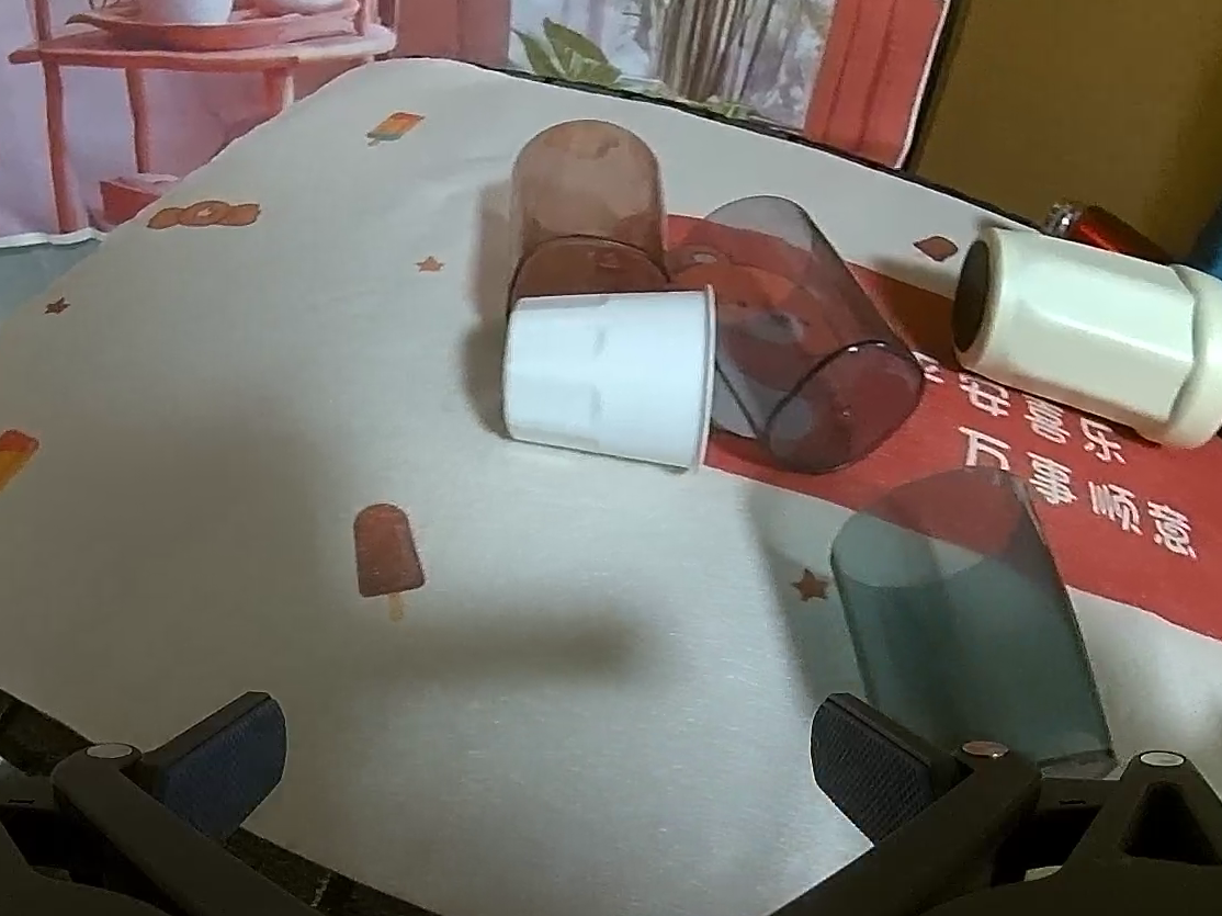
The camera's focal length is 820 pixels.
With the photo rotated by one half turn, is the smoky cup near [805, 334] to the left or right of the small white cup near [608, 377]?
=> Left.
Spin the picture a full turn in its own plane. Which side of the smoky cup near [805, 334] is the small white cup near [608, 377] on then, right or left?
=> Left.
